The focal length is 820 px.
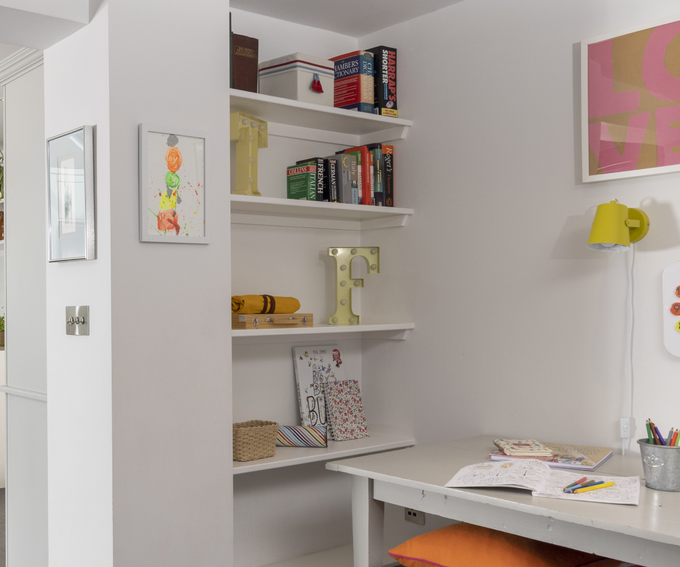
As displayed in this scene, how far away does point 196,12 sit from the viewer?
267cm

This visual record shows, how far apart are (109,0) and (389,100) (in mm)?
1332

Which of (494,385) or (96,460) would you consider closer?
(96,460)

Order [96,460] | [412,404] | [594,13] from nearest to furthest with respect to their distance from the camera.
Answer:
[96,460] → [594,13] → [412,404]

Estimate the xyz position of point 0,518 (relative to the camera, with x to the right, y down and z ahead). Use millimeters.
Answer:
(-2128, 1476, 4837)

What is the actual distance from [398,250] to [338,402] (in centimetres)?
70

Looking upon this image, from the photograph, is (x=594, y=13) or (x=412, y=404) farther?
(x=412, y=404)

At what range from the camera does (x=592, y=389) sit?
2906 millimetres

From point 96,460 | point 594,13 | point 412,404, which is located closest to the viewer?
point 96,460

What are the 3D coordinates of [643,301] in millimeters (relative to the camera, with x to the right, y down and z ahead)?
(973, 66, 2797)

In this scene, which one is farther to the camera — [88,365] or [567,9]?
[567,9]

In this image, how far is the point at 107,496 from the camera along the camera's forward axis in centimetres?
240

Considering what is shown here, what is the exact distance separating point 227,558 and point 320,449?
63 centimetres

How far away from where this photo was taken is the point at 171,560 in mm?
2529

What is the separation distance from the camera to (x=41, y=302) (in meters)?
3.07

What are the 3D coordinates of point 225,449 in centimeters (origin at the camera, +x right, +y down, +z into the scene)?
(-39, 56, 270)

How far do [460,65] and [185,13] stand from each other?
119cm

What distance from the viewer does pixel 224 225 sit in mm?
2712

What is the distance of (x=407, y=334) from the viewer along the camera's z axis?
138 inches

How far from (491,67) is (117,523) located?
2.15 m

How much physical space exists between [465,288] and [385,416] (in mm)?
685

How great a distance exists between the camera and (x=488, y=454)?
2761mm

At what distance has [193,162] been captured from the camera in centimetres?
262
